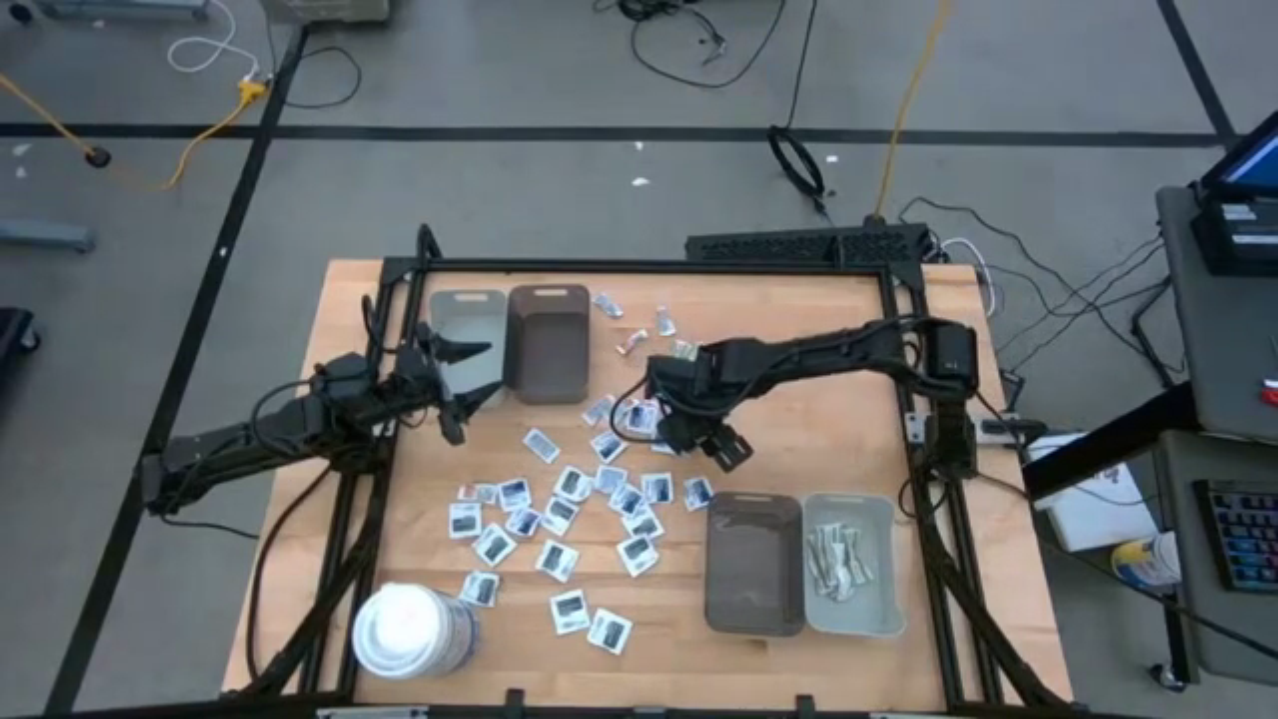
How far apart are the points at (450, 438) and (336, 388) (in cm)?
15.5
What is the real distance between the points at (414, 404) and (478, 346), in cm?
12.0
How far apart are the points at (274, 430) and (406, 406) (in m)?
0.172
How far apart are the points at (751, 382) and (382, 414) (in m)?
0.500
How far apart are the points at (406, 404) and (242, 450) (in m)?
0.218
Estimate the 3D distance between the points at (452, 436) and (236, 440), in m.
0.285
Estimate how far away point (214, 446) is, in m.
0.836
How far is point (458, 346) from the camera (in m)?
0.915
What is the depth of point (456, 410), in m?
0.867
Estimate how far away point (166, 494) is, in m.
0.849
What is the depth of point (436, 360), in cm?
91.5
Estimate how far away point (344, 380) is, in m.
0.793
